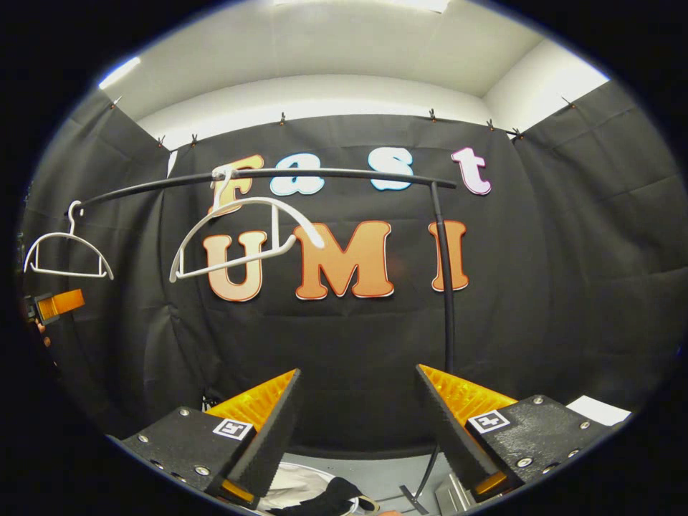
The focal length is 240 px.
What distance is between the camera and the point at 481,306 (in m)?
0.866

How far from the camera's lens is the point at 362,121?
1036 millimetres

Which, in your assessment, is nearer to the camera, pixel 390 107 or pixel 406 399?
pixel 406 399

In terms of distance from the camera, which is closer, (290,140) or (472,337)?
(472,337)

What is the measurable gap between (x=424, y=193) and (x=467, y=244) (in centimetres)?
32.1

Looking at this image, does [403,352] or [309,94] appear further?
[309,94]

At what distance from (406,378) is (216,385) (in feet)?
3.209

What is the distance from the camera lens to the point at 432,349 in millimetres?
848

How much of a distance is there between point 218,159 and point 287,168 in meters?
0.982

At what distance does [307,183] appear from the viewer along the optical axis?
97.3cm

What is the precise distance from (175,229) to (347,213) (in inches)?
35.22

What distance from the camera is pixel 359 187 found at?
96.4 centimetres

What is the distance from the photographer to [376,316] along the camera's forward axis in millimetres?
872

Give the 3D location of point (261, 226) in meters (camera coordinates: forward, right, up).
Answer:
(0.944, -0.358, 0.158)

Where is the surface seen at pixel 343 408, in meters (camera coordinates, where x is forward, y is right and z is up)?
(0.859, -0.009, -0.804)

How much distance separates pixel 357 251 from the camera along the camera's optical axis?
0.893 m

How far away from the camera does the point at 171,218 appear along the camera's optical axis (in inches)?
37.55

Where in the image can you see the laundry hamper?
(293,484)
